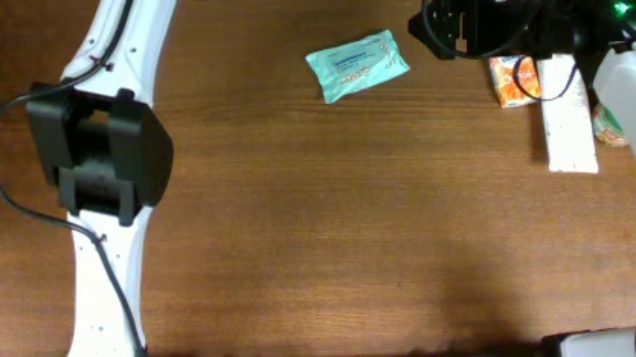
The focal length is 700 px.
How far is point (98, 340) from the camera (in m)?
0.646
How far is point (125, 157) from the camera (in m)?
0.538
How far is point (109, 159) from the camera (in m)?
0.569
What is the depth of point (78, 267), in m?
0.619
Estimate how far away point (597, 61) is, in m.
0.546
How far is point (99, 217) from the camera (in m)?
0.590
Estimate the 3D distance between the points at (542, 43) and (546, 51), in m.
0.010
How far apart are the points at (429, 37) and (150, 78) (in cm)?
31.2
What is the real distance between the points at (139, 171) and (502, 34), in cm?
37.4
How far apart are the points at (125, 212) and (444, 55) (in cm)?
34.1
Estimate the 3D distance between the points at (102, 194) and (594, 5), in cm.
42.7
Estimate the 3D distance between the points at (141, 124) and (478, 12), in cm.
35.0
